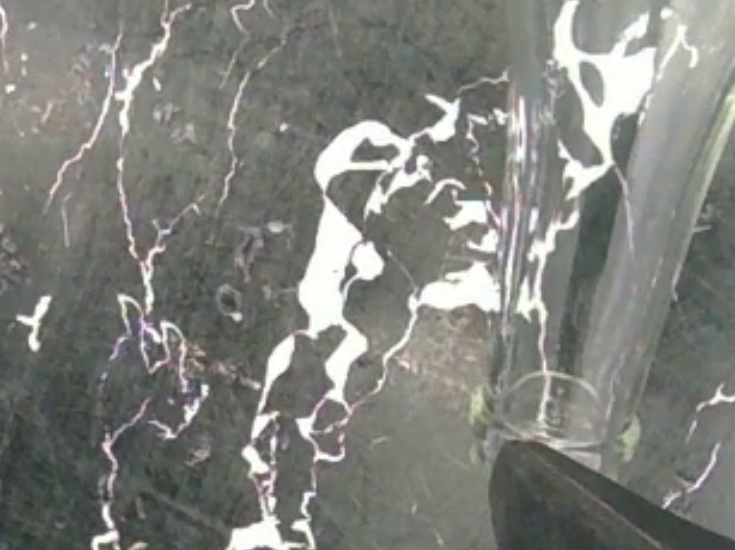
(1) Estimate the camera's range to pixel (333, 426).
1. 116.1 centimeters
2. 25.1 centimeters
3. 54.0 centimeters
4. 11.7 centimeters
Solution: 2. 25.1 centimeters
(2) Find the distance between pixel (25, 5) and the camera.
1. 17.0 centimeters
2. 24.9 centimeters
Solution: 2. 24.9 centimeters
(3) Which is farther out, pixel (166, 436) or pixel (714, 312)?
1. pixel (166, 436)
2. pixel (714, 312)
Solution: 1. pixel (166, 436)
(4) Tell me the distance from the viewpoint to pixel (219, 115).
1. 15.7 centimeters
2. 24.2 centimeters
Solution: 2. 24.2 centimeters
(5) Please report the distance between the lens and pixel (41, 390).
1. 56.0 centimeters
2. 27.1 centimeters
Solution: 2. 27.1 centimeters
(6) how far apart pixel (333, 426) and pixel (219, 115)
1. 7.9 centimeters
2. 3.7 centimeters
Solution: 1. 7.9 centimeters
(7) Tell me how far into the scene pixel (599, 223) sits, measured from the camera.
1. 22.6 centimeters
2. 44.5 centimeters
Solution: 1. 22.6 centimeters
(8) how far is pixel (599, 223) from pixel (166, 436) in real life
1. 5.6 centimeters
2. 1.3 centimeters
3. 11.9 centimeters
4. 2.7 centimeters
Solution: 3. 11.9 centimeters
